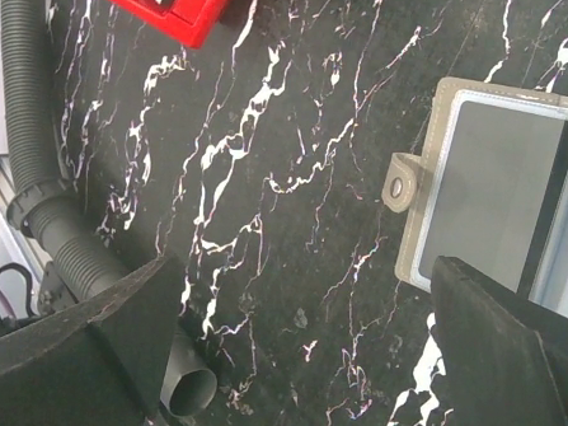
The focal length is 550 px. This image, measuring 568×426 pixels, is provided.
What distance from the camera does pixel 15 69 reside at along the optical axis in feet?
1.943

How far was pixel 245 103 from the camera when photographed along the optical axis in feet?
1.242

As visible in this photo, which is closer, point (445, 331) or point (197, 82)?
point (445, 331)

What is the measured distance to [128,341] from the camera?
0.108 m

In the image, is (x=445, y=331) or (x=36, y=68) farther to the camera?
(x=36, y=68)

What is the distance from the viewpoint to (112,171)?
52.0 centimetres

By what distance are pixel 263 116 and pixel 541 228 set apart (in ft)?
0.652

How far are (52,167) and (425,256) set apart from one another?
1.438 feet

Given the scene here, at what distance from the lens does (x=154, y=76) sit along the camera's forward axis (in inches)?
18.29

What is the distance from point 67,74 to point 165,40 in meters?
0.195

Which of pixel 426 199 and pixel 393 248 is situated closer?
pixel 426 199

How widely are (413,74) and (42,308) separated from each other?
0.480 meters

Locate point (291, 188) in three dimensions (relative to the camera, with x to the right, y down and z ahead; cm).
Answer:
(0.5, -1.5, 34.7)

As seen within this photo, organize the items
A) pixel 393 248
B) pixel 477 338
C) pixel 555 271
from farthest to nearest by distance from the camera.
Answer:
pixel 393 248, pixel 555 271, pixel 477 338

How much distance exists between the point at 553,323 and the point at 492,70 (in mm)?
186

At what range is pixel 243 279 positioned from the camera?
385 mm

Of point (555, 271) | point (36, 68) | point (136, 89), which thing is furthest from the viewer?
point (36, 68)

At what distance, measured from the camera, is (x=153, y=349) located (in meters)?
0.125

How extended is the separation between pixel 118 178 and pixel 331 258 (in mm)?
266

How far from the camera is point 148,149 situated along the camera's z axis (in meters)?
0.474

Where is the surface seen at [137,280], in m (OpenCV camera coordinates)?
(-0.032, 0.015, 0.124)

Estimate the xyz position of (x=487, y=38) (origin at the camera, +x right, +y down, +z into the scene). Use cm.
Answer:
(9.5, -8.1, 25.0)

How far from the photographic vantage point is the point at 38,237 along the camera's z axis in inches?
20.56
